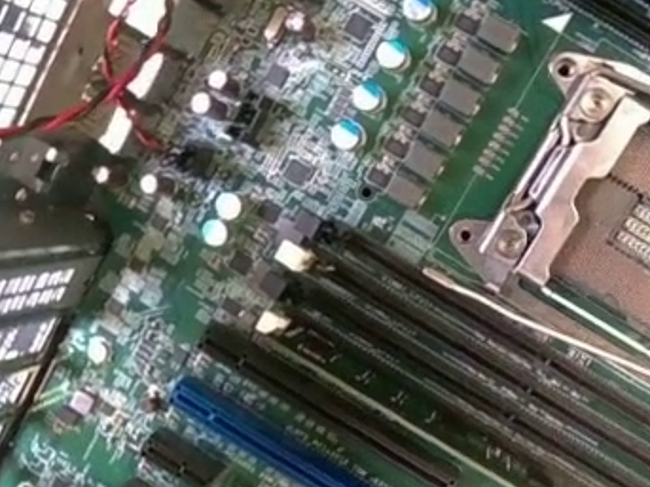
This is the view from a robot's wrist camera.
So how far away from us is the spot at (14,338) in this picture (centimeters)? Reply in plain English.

The camera sees the spot at (14,338) at a depth of 22.8 centimeters.

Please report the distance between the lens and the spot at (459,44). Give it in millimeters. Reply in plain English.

The spot at (459,44) sits 218 millimeters from the camera.

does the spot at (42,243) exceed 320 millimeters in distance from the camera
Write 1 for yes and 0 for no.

0

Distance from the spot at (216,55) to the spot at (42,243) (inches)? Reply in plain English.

Measured point to point, the spot at (42,243) and the spot at (216,55) are 2.9 inches apart.

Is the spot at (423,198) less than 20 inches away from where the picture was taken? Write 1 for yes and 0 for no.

1

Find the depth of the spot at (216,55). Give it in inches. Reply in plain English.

The distance between the lens and the spot at (216,55) is 9.3 inches.

